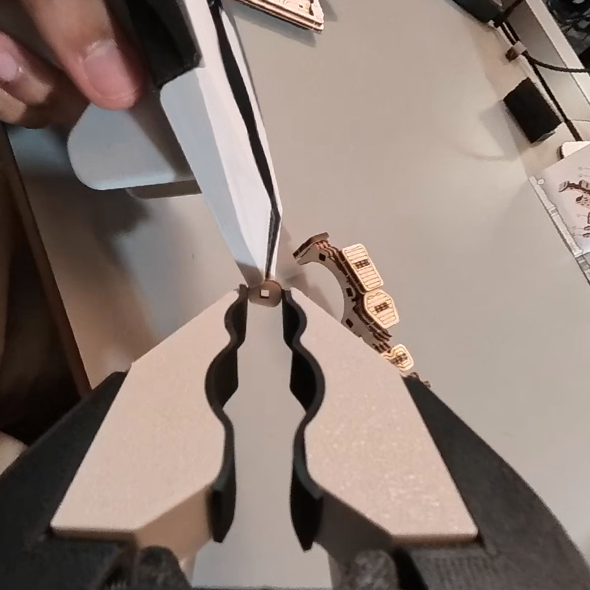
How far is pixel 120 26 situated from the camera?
0.125 meters

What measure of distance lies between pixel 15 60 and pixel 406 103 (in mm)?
302

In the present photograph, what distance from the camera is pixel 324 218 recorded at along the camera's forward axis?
0.263 m

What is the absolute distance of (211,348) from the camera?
0.100 m

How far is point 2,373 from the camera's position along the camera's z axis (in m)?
0.241

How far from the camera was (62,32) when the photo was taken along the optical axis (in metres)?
0.118

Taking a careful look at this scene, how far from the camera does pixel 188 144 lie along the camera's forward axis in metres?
0.123

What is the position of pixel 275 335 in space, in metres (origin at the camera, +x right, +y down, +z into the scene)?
(-0.011, 0.021, 0.210)

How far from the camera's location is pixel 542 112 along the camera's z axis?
1.481 ft

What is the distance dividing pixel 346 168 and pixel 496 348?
15.7 centimetres

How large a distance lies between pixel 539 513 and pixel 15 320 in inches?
10.90

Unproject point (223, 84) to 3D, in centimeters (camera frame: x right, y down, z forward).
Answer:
(-2.2, -6.0, 12.8)

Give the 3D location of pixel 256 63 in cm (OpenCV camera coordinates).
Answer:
(-2.7, -14.8, 29.0)

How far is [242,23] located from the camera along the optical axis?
301 mm

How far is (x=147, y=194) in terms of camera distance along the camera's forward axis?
6.58 inches
